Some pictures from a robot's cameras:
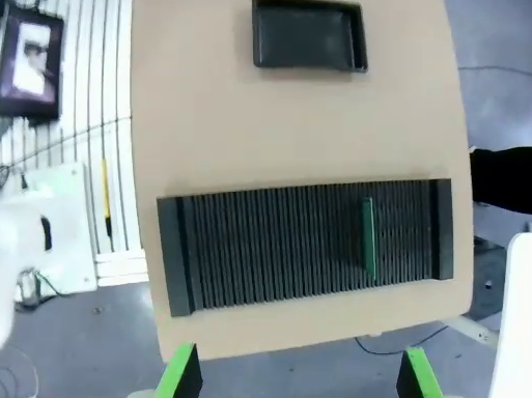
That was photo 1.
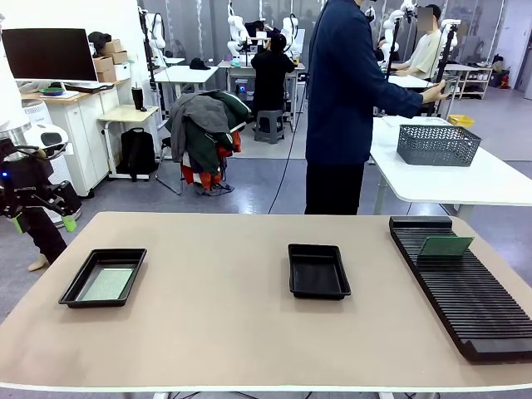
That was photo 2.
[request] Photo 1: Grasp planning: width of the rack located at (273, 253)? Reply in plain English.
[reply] My estimate is 17.5 centimetres.
